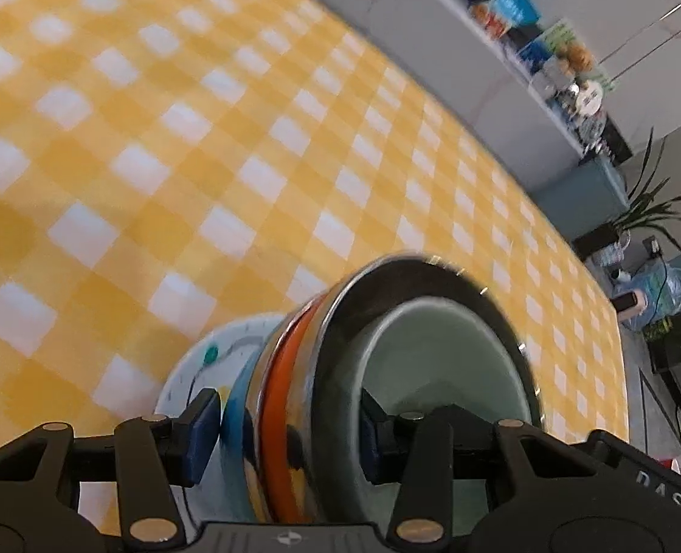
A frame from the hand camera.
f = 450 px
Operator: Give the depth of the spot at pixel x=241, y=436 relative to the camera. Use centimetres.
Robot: 11 centimetres
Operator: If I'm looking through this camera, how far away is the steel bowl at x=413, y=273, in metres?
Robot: 0.14 metres
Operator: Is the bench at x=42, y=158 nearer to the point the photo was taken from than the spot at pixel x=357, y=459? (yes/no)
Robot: No
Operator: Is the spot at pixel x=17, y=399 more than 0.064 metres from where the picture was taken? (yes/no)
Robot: Yes
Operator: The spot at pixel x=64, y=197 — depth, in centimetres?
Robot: 18 centimetres
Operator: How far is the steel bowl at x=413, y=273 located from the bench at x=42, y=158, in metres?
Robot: 0.18 metres
